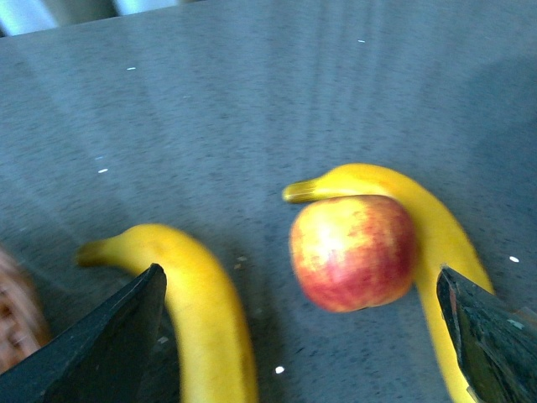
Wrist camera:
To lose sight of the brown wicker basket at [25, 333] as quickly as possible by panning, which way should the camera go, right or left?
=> Right
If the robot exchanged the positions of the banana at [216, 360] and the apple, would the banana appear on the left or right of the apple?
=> Right
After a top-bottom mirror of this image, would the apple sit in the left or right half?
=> Right
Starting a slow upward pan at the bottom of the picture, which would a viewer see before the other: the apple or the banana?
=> The banana
